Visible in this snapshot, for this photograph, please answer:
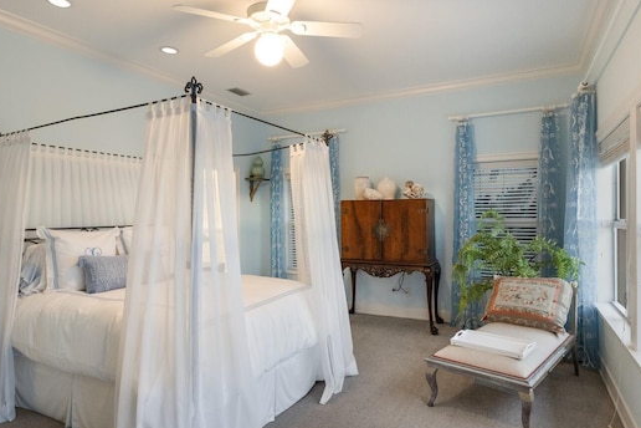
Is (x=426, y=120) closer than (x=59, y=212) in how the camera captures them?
No

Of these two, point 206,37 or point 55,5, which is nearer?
point 55,5

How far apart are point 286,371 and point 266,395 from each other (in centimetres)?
27

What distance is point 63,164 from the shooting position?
348 centimetres

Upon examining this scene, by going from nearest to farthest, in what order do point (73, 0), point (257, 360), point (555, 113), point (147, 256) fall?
point (147, 256) → point (257, 360) → point (73, 0) → point (555, 113)

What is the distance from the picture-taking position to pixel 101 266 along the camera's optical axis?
3.08m

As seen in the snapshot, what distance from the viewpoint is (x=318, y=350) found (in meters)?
3.22

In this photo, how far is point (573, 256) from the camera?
12.5 feet

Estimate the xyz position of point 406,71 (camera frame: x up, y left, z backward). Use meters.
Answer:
(1.55, -0.94, -4.56)

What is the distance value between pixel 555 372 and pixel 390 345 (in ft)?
4.86

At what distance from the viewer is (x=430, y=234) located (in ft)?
16.0

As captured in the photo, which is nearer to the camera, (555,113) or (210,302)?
(210,302)

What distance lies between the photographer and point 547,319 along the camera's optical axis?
3.20 meters

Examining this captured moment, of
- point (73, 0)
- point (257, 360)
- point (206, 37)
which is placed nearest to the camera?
point (257, 360)

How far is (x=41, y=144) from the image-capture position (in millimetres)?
3337

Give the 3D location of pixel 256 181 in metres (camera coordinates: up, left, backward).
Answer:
(0.47, 0.93, -6.02)

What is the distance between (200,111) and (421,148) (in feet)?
11.9

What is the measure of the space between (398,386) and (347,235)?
2.23 m

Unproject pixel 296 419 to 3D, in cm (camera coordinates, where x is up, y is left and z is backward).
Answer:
(-139, 16, -275)

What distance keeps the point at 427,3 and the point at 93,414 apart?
358 centimetres

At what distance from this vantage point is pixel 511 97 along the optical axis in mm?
4766

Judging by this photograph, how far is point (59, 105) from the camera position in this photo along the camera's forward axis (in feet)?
12.0

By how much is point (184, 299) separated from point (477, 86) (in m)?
4.28
